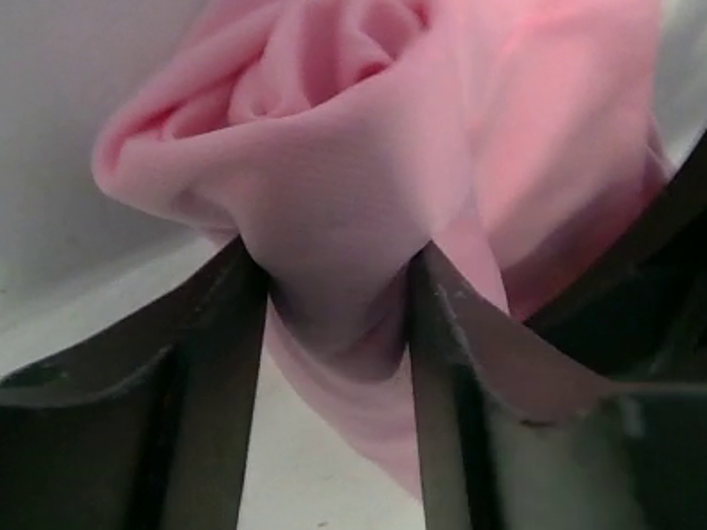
jaw tip to the pink cloth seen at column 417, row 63 distance:
4.6 centimetres
